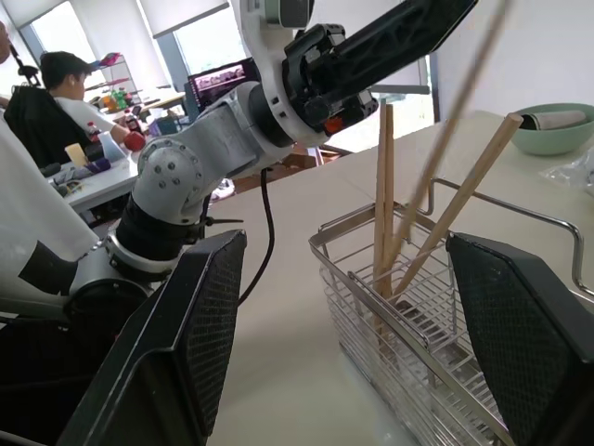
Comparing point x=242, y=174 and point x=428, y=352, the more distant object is point x=242, y=174.
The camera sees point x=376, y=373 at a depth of 12.1 inches.
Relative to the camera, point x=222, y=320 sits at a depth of 3.0 inches.
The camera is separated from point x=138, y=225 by 10.9 inches.
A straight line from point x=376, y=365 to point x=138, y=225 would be 8.6 inches long.
